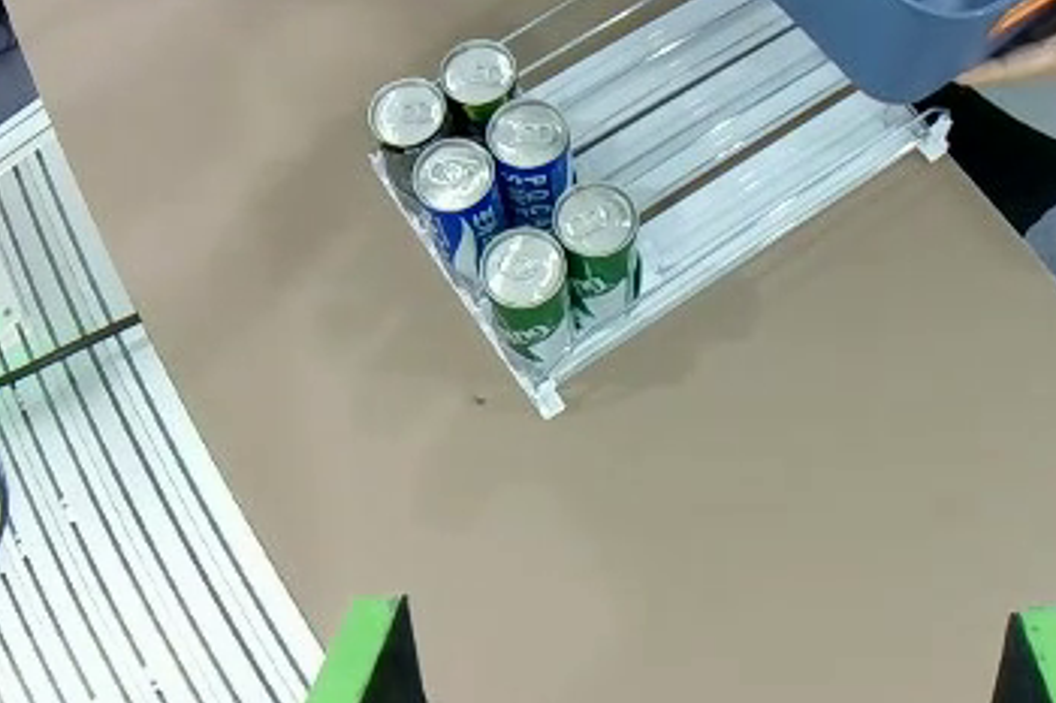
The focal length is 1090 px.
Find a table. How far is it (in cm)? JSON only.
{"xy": [933, 571], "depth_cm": 72.9}
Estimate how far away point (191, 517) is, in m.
0.850
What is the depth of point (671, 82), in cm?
84.8
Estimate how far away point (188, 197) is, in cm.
80.4
